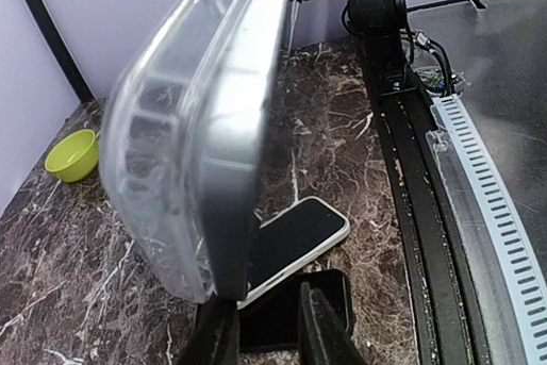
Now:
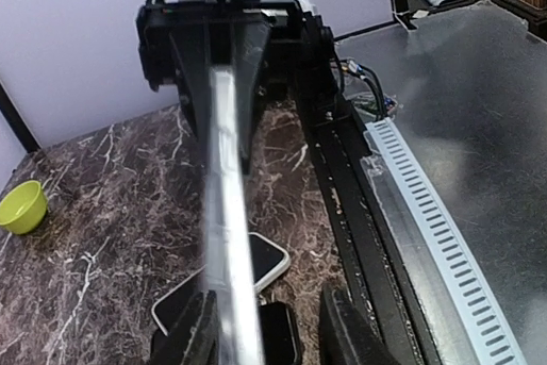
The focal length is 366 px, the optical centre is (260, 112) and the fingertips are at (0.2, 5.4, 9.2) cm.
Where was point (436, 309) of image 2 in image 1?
[490, 293]
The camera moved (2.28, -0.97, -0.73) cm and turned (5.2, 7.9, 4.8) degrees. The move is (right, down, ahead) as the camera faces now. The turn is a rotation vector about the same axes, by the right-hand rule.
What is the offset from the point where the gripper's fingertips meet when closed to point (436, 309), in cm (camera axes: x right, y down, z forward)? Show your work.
In image 1: (490, 293)
Lens distortion: too large to triangulate
Estimated depth ≈ 26.9 cm
Right of the camera ≈ 15.8 cm
Down from the camera ≈ 17.7 cm
Offset = (right, down, depth) − fingertips = (15.8, 17.7, 26.9) − (0.2, 5.4, 9.2) = (15.6, 12.3, 17.7) cm
Would the fingertips close on that exact spot? no
